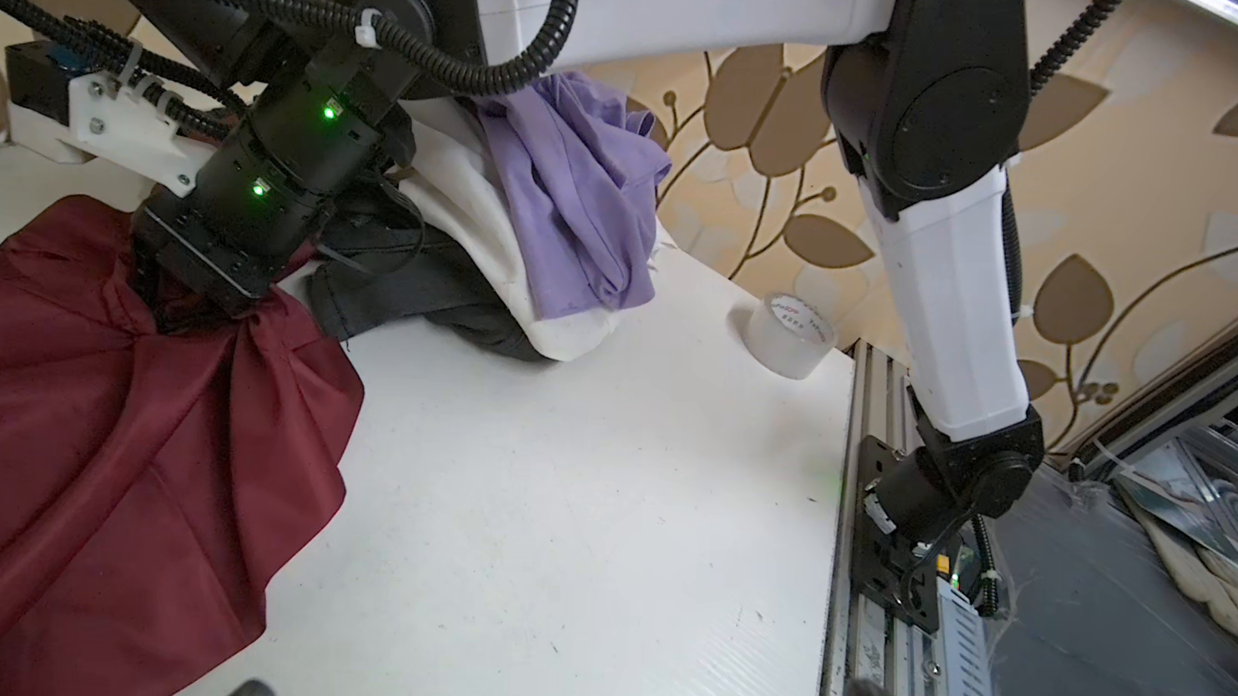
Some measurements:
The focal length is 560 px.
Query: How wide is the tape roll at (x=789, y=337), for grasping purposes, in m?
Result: 0.086 m
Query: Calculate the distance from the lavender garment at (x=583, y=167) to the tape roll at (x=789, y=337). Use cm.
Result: 30.4 cm
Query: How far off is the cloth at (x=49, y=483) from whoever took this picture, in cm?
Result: 26.2 cm
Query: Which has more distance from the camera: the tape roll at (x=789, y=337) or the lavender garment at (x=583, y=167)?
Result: the tape roll
